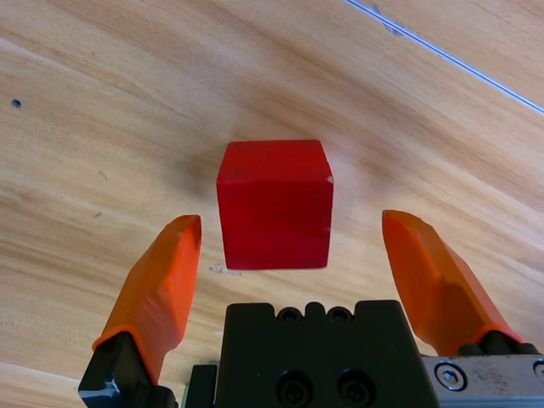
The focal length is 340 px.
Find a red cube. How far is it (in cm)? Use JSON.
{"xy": [274, 184], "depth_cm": 11.3}
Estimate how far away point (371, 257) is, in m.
0.182
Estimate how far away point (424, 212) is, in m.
0.166
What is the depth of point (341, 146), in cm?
14.9
